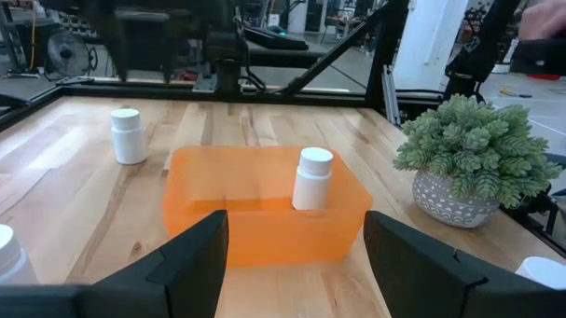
need to line the fingers up with the bottle at pixel (314, 169), which way, left or right?
1: right
2: left
1: right

Determine whether the orange basket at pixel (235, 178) is within 10 cm of the end-effector fingertips.
1: No
2: Yes
1: No

What forward advance puts the fingertips level with the bottle at pixel (314, 169)?
1: 36.2 cm
2: 62.3 cm
3: 21.0 cm
3: 21.0 cm

